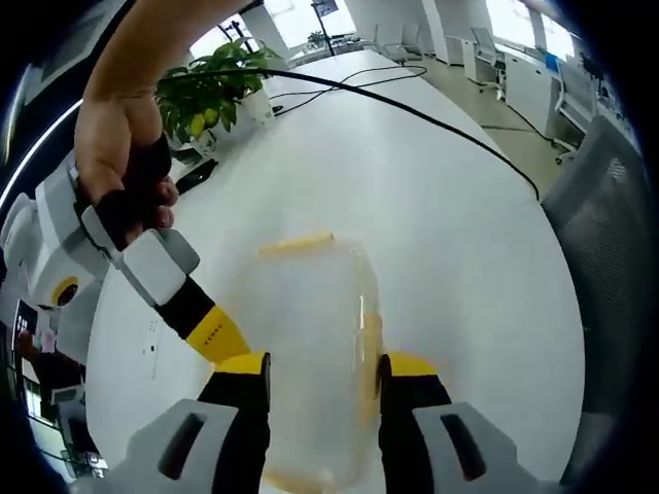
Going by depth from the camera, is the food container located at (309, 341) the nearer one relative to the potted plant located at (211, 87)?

yep

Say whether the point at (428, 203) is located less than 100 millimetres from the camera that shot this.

nope

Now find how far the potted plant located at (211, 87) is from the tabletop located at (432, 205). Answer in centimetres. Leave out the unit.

53.8

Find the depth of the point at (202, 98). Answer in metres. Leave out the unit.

0.355

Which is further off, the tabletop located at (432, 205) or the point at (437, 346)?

tabletop located at (432, 205)

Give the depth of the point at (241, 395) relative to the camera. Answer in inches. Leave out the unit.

2.7

